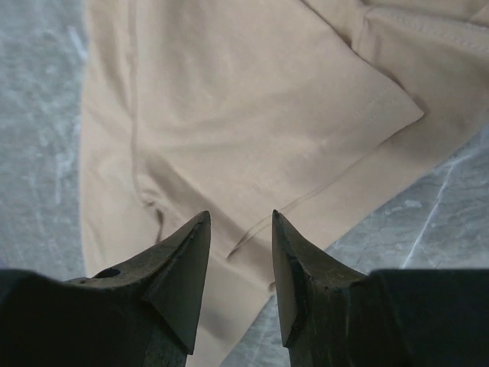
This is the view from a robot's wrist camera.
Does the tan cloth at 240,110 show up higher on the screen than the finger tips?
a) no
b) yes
b)

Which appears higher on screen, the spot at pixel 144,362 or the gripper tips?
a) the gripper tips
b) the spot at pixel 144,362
a)

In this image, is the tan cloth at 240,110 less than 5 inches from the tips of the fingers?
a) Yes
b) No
a)

